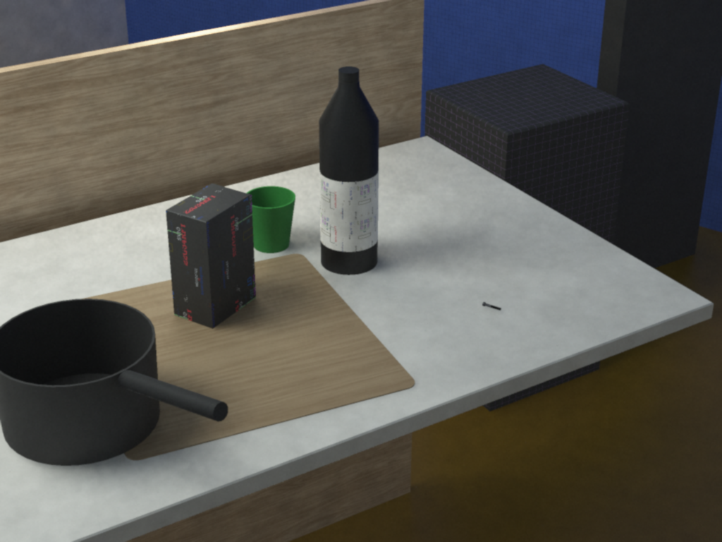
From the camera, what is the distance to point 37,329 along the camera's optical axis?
1.59 meters

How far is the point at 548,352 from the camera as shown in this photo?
1708 millimetres

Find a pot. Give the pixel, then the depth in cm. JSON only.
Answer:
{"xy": [81, 357], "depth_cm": 163.6}

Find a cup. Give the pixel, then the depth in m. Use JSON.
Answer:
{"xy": [272, 218], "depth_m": 1.916}

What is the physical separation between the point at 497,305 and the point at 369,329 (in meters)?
0.20

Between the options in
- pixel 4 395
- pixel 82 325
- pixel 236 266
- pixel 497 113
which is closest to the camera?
pixel 4 395

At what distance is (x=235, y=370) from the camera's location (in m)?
1.66

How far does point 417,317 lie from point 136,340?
0.42m

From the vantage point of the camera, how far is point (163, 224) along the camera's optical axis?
2041 millimetres

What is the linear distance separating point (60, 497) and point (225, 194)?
0.51 m

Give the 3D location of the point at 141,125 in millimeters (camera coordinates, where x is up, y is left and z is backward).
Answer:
(242, 366, -2077)

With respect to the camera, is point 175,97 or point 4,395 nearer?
point 4,395

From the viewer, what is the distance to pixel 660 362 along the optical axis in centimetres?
330.6

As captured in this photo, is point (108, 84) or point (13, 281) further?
point (108, 84)

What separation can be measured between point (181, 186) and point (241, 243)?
447 mm

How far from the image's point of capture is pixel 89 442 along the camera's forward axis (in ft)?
4.83

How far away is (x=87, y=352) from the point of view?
1.63 meters

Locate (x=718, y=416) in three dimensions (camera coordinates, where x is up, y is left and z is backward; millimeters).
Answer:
(-361, -887, -3093)

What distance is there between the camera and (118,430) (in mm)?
1485
